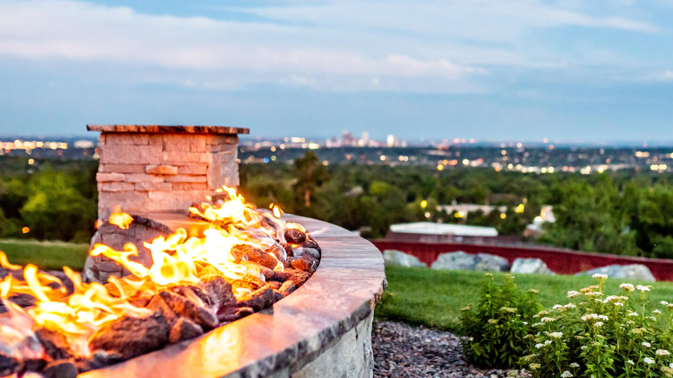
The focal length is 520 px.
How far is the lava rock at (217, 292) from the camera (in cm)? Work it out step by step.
Edge pixels: (209, 276), (229, 307)
Real span ~ 17.6 cm
Span in pixels = sqrt((229 - 209)**2 + (307 - 276)**2) = 37 px
Distance = focal length * real span / span in pixels = 520 * 17.6 / 37 = 247.4 cm
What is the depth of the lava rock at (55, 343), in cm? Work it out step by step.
Edge pixels: (44, 327), (62, 359)
Real span ~ 13.2 cm
Span in pixels = sqrt((62 - 44)**2 + (359 - 327)**2) = 37 px
Distance = focal length * real span / span in pixels = 520 * 13.2 / 37 = 185.5 cm
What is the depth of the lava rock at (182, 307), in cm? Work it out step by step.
Edge pixels: (152, 296), (217, 325)
Real span ~ 31.0 cm
Span in pixels = sqrt((217 - 152)**2 + (325 - 296)**2) = 71 px
Distance = focal length * real span / span in pixels = 520 * 31.0 / 71 = 227.0 cm
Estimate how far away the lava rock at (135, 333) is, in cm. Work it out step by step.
Edge pixels: (91, 349), (168, 324)
Real span ~ 30.6 cm
Span in pixels = sqrt((168 - 91)**2 + (349 - 324)**2) = 81 px
Distance = focal length * real span / span in pixels = 520 * 30.6 / 81 = 196.4 cm
